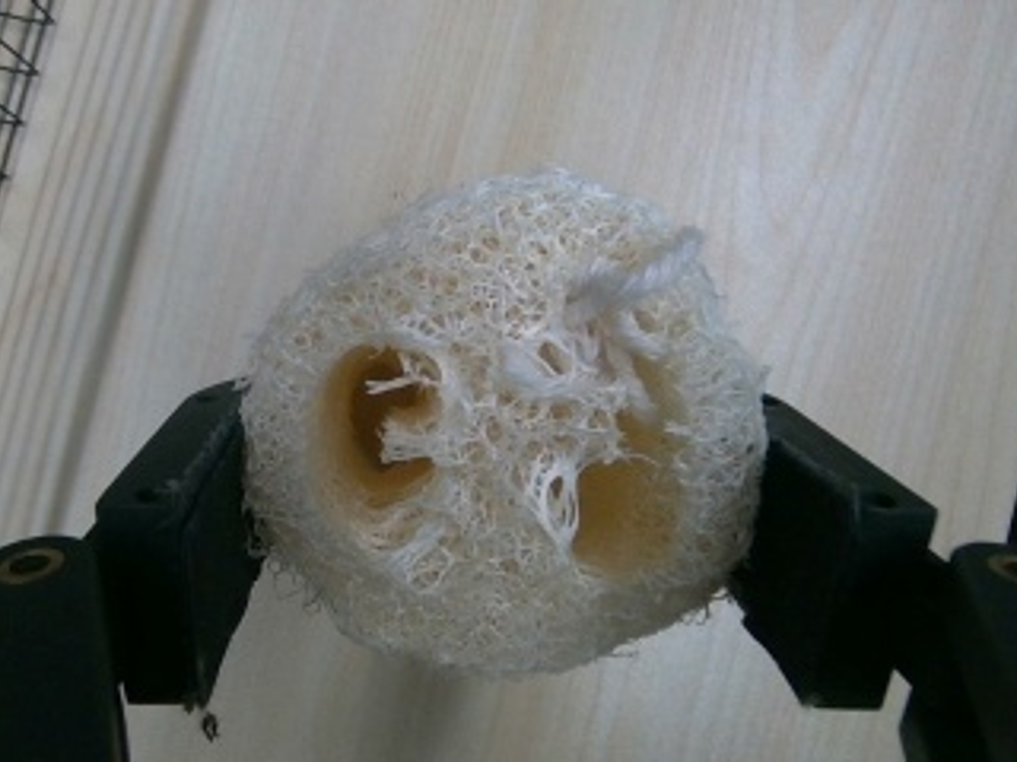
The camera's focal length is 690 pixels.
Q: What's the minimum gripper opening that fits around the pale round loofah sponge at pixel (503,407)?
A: approximately 6.0 cm
